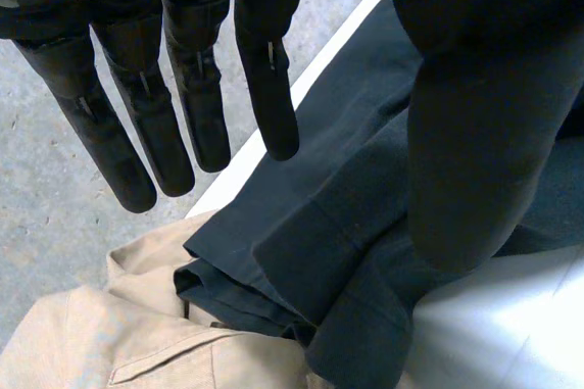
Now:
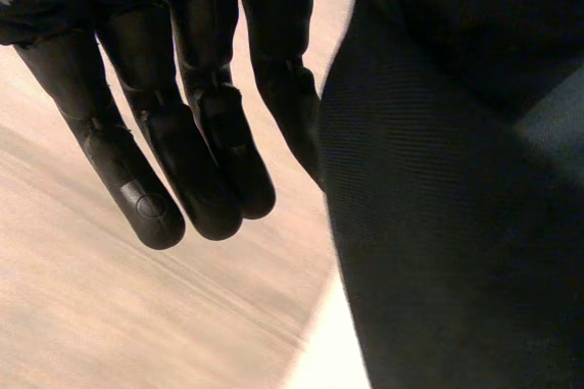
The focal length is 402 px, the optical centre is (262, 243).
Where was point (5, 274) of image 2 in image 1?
out of view
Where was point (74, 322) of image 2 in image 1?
out of view
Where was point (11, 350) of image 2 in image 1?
out of view
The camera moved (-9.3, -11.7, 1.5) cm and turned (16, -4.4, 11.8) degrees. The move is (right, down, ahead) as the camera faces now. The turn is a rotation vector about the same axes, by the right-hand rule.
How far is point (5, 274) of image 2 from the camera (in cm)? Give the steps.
Match in image 1: out of view, so can't triangulate
Estimated depth ≈ 52.4 cm
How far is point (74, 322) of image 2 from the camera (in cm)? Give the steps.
Match in image 1: out of view, so can't triangulate
Estimated depth ≈ 54.2 cm
